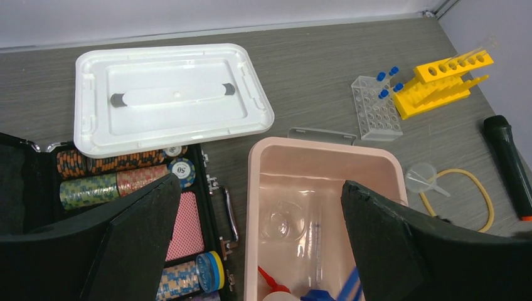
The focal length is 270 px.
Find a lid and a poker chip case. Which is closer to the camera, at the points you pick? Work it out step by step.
Lid: at (165, 97), depth ≈ 45.5 cm
Poker chip case: at (34, 210), depth ≈ 33.8 cm
Comparison: 33.8 < 45.5
Answer: poker chip case
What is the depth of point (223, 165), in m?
0.46
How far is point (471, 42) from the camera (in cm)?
75.3
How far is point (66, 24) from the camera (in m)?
0.45
